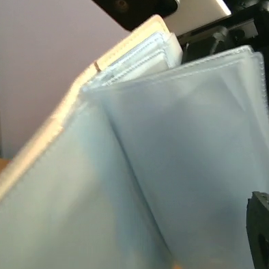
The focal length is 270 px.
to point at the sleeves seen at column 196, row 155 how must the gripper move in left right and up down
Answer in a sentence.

0.017 meters right and 0.009 meters up should do it.

